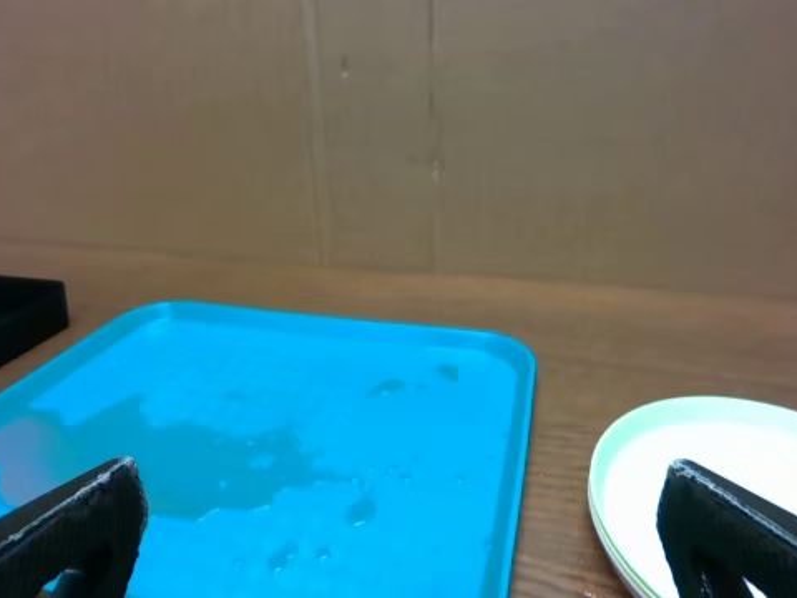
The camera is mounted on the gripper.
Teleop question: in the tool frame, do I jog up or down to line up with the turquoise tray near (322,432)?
Down
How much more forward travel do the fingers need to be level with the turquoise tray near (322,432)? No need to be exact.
24 centimeters
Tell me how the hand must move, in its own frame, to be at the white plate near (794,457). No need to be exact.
Right by 24 centimeters / down by 16 centimeters / forward by 19 centimeters
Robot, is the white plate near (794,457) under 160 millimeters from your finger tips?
No
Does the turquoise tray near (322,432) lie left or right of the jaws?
Left
